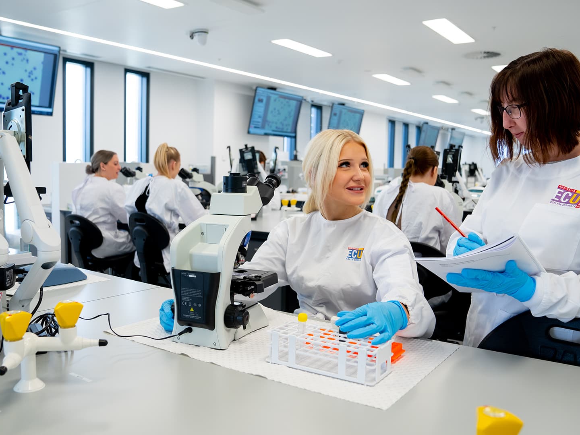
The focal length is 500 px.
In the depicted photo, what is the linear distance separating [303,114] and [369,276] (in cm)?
954

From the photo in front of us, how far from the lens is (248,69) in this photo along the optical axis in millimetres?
7739

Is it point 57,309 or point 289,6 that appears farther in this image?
point 289,6

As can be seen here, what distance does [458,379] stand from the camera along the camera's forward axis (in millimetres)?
1066

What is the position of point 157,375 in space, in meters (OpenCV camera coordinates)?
(-0.29, 0.34, 1.08)

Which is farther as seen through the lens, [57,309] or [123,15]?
[123,15]

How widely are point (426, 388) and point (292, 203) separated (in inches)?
157

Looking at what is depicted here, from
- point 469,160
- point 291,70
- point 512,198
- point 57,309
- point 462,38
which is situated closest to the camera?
point 57,309

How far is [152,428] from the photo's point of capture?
2.84 feet

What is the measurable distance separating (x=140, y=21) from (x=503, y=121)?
4.83 meters

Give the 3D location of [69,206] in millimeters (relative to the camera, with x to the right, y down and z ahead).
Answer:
(-2125, -103, 4871)

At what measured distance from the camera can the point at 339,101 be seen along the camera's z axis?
1082 cm

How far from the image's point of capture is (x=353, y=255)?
157 cm

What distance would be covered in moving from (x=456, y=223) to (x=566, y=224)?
2409 millimetres

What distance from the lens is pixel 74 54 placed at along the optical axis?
692 cm

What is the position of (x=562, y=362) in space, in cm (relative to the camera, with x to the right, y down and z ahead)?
(66, 35, 120)

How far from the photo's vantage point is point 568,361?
120cm

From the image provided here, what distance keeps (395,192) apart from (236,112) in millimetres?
6055

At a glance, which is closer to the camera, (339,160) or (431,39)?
(339,160)

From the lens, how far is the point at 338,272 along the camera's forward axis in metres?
1.57

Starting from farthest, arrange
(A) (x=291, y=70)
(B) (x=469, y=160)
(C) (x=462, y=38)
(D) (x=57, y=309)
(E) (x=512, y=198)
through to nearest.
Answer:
(B) (x=469, y=160)
(A) (x=291, y=70)
(C) (x=462, y=38)
(E) (x=512, y=198)
(D) (x=57, y=309)

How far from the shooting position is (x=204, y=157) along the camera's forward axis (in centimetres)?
870

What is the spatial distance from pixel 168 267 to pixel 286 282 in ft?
7.04
